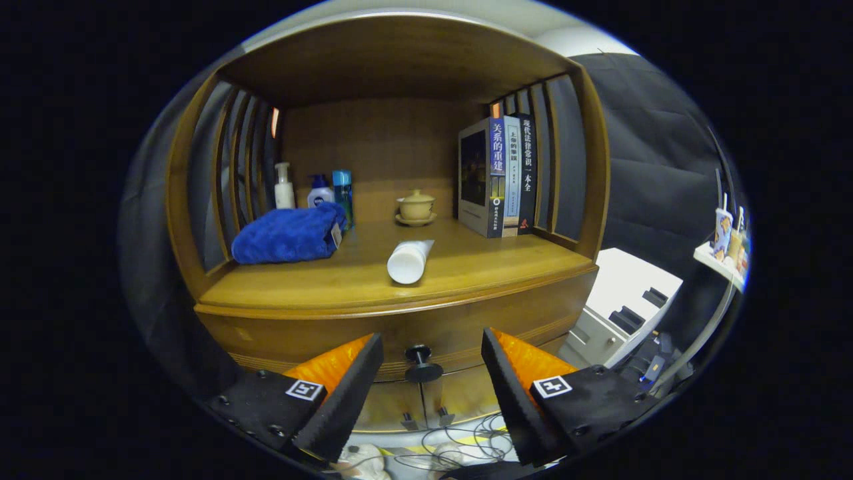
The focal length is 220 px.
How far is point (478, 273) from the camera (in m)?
0.26
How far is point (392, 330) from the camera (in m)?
0.20
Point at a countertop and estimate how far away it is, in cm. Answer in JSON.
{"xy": [466, 270], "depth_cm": 26.5}
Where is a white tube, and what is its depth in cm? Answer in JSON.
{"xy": [408, 260], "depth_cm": 21.9}
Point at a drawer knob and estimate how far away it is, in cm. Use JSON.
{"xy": [423, 363], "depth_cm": 19.2}
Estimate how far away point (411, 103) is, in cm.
44.4
